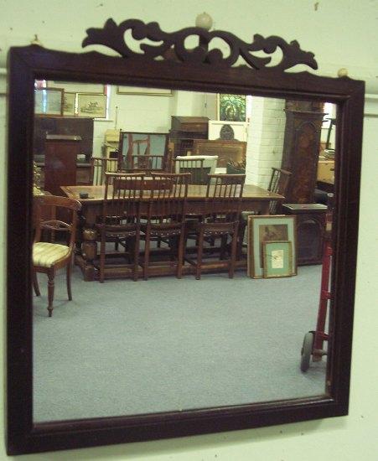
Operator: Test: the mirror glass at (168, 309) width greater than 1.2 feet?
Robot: Yep.
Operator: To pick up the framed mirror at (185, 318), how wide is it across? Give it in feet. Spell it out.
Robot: Two feet.
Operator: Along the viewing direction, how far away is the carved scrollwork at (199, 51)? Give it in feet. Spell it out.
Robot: Five feet.
